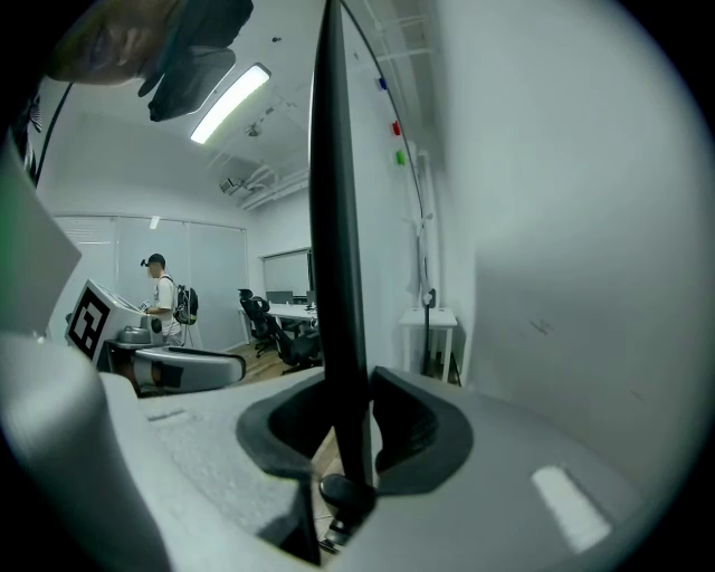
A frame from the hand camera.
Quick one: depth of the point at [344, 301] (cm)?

Along the camera's viewing axis, the point at [344, 301] is 8.3 cm out.

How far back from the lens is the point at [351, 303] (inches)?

The point at [351, 303] is at a depth of 3.3 in.

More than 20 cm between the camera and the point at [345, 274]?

no

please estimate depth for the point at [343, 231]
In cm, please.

The distance between the lens and the point at [343, 231] is 8.2 cm.

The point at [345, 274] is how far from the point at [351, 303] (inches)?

The real-world distance between the point at [351, 303] and the point at [345, 274] is approximately 0.6 in.

